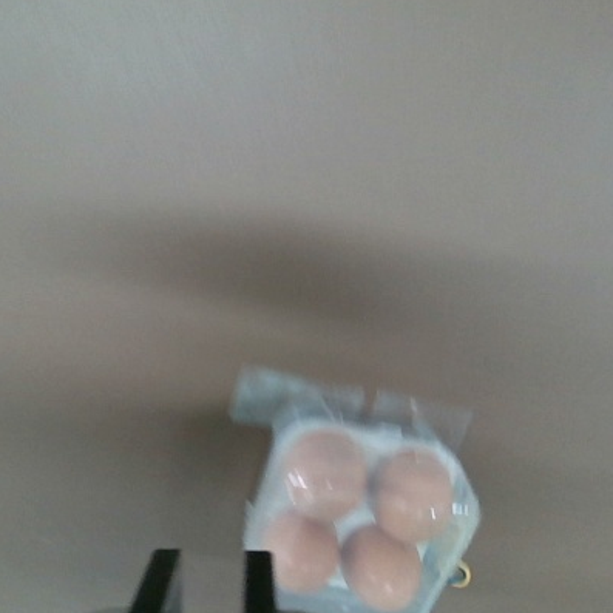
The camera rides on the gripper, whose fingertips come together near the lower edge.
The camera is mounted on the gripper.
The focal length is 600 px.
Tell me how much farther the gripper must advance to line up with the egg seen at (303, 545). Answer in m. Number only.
0.136
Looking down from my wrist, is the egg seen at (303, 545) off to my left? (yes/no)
no
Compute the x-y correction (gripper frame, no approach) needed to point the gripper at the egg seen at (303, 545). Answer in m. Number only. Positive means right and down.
[0.038, 0.044]
